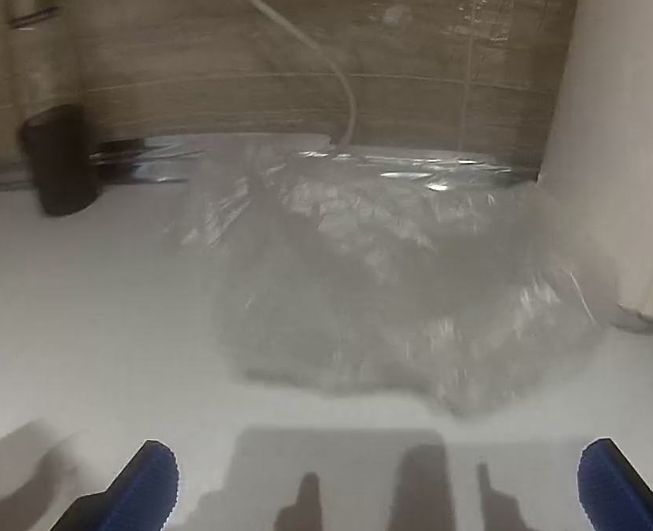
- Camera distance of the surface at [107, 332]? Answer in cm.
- Approx. 28.0 centimeters.
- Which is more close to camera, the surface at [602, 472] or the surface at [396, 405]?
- The surface at [602, 472].
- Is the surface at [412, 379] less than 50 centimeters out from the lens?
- Yes.
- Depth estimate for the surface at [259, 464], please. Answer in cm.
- Approx. 20.6 centimeters.
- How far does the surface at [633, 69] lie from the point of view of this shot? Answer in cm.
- Approx. 19.7 centimeters.
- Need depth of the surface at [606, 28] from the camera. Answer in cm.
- Approx. 20.1 centimeters.
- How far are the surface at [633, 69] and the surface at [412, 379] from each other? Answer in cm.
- Approx. 19.7 centimeters.
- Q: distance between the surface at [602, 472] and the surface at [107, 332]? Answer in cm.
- Approx. 27.6 centimeters.
